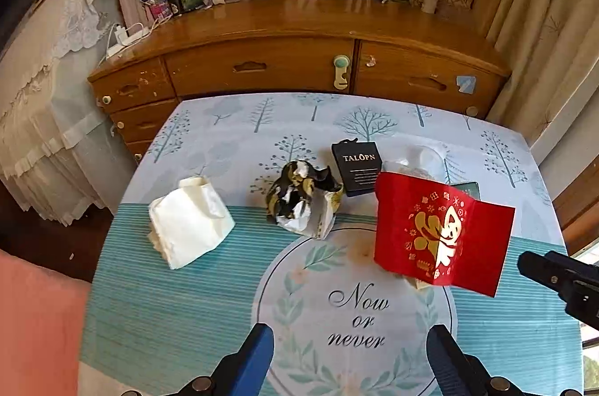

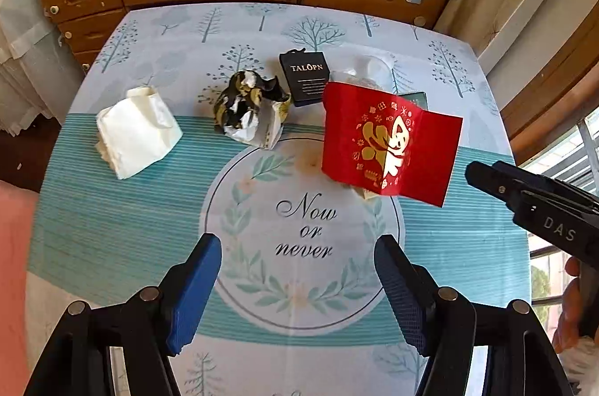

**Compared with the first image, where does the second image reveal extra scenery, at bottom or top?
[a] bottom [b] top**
[a]

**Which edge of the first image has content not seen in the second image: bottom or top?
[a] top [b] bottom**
[a]

